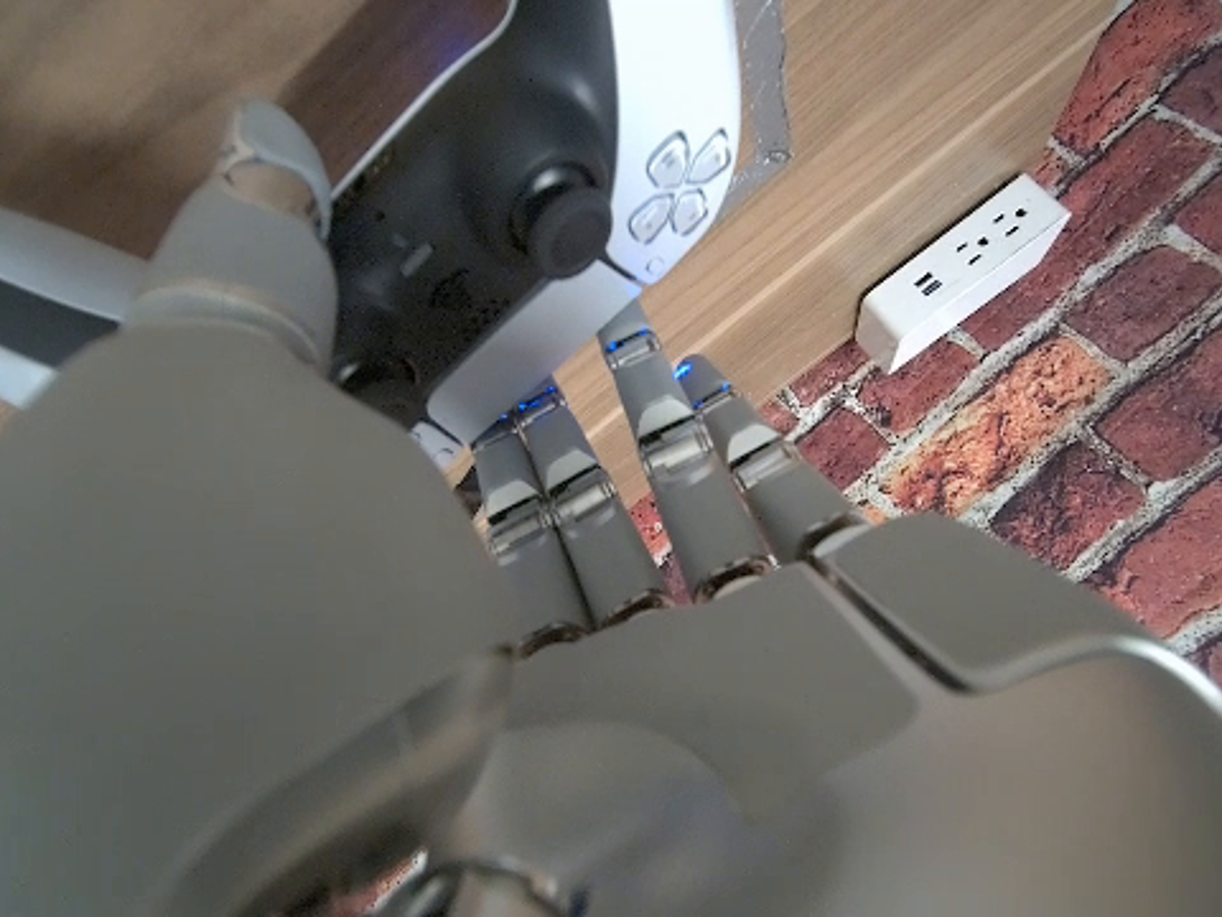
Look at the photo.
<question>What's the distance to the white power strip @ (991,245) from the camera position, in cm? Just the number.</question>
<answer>40.8</answer>
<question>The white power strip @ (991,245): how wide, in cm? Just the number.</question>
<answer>6.4</answer>
